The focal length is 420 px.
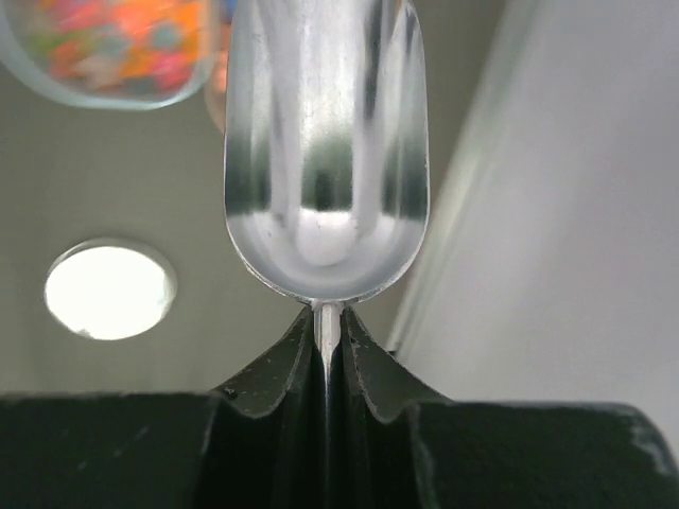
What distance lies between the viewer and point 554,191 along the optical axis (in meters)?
0.32

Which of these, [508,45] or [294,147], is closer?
[294,147]

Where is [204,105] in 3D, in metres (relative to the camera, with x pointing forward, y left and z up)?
(0.279, 0.091, 0.103)

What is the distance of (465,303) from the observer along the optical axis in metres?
0.41

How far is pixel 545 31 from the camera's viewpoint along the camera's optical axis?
1.032 feet

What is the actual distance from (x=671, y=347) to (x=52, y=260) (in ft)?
1.36

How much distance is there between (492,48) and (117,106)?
0.27 metres

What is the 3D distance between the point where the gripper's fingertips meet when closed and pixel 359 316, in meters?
0.26

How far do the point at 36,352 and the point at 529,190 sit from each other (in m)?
0.43

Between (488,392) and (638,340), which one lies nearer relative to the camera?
(638,340)

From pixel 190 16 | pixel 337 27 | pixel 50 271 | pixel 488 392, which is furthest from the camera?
pixel 488 392

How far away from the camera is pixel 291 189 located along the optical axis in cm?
11.4

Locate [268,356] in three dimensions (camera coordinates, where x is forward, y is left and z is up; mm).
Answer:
(96, 16, -23)

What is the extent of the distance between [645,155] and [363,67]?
9.32 inches

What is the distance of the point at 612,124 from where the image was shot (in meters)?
0.28

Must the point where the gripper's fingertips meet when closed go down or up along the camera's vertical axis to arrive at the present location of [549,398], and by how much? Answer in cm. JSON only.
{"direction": "down", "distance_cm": 8.6}

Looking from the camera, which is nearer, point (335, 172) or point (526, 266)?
point (335, 172)

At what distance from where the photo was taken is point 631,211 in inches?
10.33

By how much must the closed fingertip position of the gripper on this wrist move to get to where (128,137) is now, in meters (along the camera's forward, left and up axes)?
(0.128, 0.138, 0.101)

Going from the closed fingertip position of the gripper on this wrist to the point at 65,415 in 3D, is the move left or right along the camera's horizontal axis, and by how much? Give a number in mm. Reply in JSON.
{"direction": "left", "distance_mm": 18}

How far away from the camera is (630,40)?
0.885 ft

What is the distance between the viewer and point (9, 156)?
0.27 metres

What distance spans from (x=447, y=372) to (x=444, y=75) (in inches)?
11.26

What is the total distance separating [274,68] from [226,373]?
1.136ft

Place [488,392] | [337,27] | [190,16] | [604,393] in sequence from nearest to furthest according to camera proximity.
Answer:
1. [337,27]
2. [190,16]
3. [604,393]
4. [488,392]

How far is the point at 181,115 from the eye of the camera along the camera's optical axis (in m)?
0.28

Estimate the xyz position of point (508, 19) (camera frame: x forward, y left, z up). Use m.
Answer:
(0.304, -0.125, 0.176)
